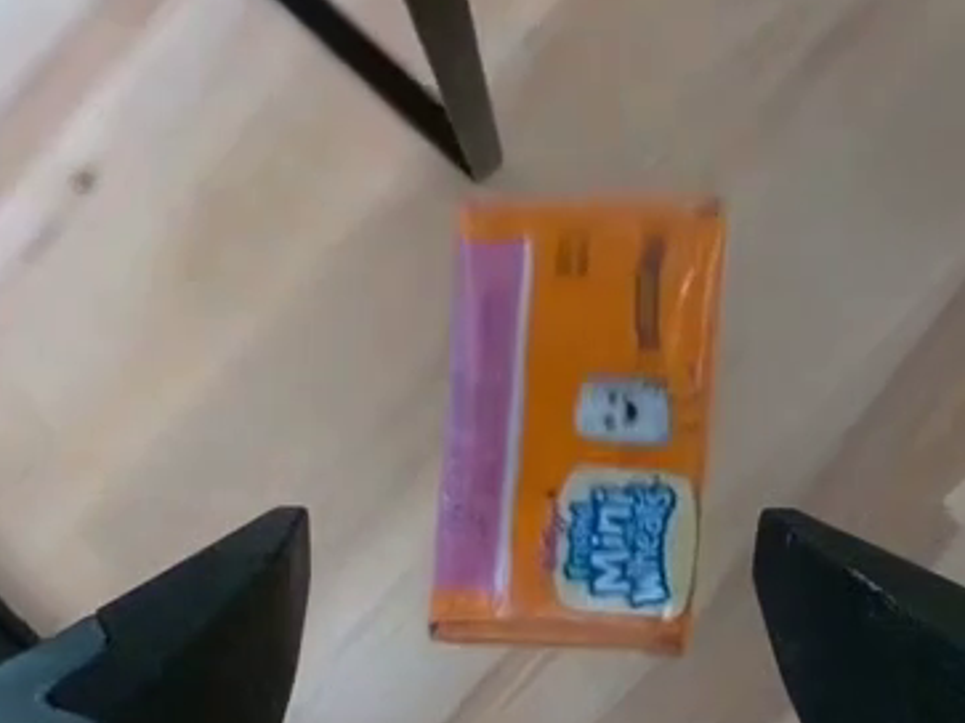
To line the gripper up with the orange cereal box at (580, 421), it should move 0.3 in to the right and 0.3 in up.
Moving straight along its axis, the tool tip reaches the level of the orange cereal box after 0.9 in.
